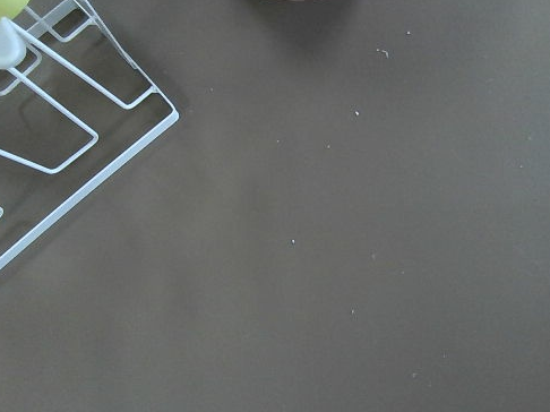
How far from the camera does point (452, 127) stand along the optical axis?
15.69 inches

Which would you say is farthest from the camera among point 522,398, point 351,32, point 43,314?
point 351,32

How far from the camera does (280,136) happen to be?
0.40 meters

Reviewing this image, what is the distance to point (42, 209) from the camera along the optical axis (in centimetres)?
40.2

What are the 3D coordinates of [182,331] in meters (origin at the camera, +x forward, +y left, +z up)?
(0.383, 0.066, -0.089)

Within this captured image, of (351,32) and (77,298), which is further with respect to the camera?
(351,32)

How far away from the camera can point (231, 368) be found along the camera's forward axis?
1.237 feet

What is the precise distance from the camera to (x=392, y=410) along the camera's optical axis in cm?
36.7

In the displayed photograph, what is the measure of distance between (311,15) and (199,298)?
0.24 m

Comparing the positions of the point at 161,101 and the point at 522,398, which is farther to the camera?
the point at 161,101

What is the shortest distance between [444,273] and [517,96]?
150 mm

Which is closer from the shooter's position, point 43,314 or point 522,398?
point 522,398

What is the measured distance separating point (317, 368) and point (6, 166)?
278 mm

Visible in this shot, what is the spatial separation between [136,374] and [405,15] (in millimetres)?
341

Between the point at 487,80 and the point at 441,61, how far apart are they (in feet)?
0.12

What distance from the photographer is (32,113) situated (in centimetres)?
41.4

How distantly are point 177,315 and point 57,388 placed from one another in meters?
0.10

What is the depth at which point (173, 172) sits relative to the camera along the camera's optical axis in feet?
1.32

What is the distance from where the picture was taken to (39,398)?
38.0 centimetres

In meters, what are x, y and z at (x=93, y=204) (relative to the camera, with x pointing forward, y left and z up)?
(0.401, 0.136, 0.001)

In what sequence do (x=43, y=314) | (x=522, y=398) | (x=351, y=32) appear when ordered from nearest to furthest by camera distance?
(x=522, y=398) < (x=43, y=314) < (x=351, y=32)

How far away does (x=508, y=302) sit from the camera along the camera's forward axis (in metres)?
0.38

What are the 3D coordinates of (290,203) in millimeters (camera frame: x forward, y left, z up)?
(394, -12, 2)
